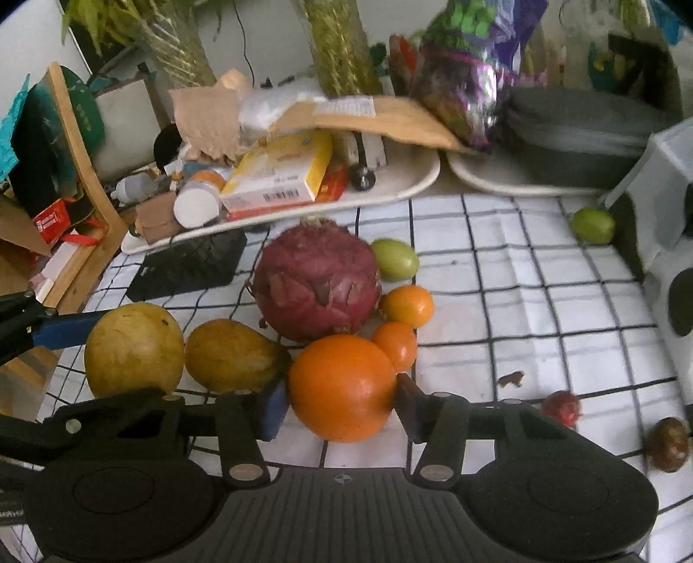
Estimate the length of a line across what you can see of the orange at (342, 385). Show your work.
Actual size ~ 4.9 cm
Edge pixels: (342, 334), (342, 442)
Size in pixels = 442 - 334 = 108 px
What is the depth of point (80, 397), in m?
0.245
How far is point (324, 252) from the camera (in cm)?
17.0
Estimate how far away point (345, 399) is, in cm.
12.8
